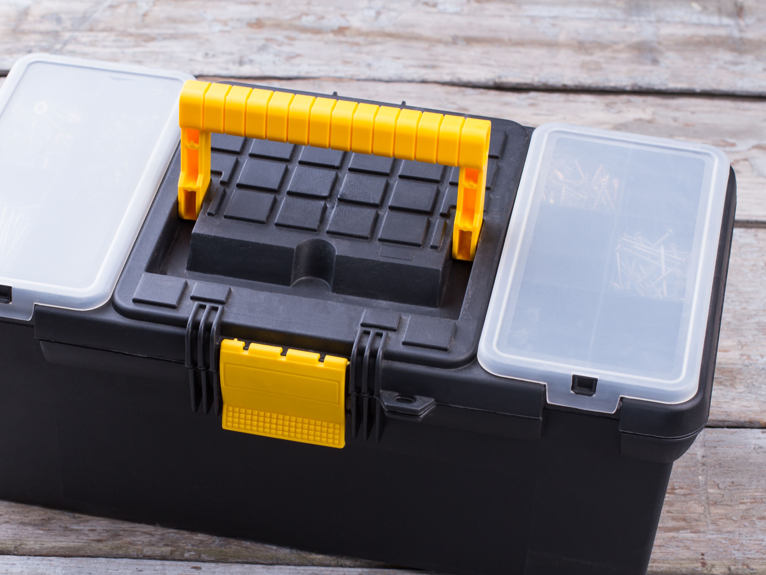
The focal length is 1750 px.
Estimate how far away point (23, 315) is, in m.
0.800
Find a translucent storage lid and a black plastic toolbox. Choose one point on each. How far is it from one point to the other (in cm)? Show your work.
Translucent storage lid: at (608, 267), depth ~ 81.1 cm
Black plastic toolbox: at (398, 390), depth ~ 77.6 cm
Offset across the image ~ 11.3 cm
Depth offset = 81.1 - 77.6 = 3.5 cm
Total distance = sqrt(offset across the image**2 + depth offset**2) = sqrt(11.3**2 + 3.5**2) = 11.8 cm
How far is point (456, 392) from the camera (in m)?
0.770
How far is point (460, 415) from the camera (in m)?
0.779
